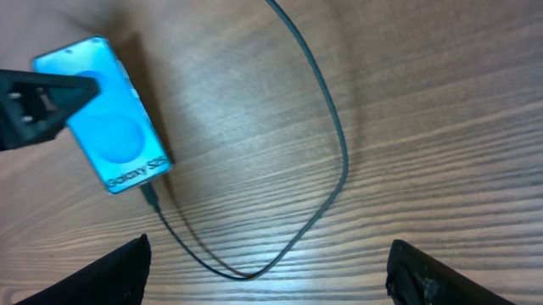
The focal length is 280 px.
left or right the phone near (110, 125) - left
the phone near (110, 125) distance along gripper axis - 0.182m
